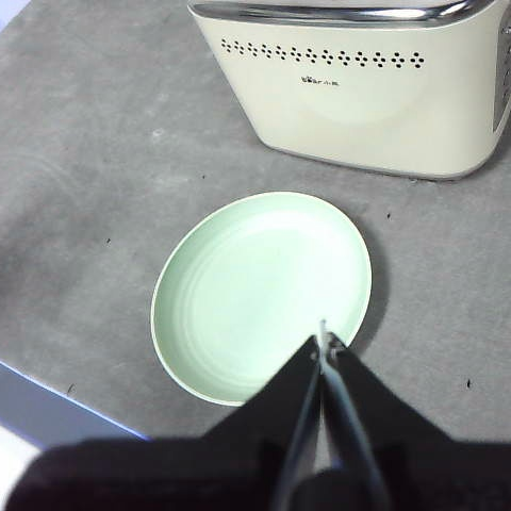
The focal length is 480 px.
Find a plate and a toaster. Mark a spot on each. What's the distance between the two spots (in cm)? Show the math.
Plate: at (276, 263), depth ≈ 44.0 cm
Toaster: at (401, 91), depth ≈ 34.9 cm
Gap across the image ≈ 16.2 cm
Depth gap = 44.0 - 34.9 = 9.1 cm
Straight-line distance = sqrt(gap across the image^2 + depth gap^2) = sqrt(16.2^2 + 9.1^2) = 18.6 cm
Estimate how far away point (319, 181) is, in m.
0.48
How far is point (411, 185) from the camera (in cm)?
45.2
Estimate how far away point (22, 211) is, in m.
0.57
